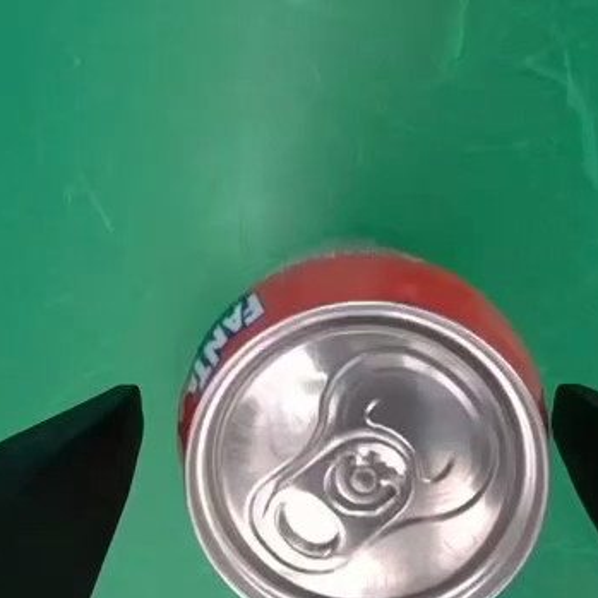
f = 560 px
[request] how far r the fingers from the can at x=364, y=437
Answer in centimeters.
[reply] 0.6
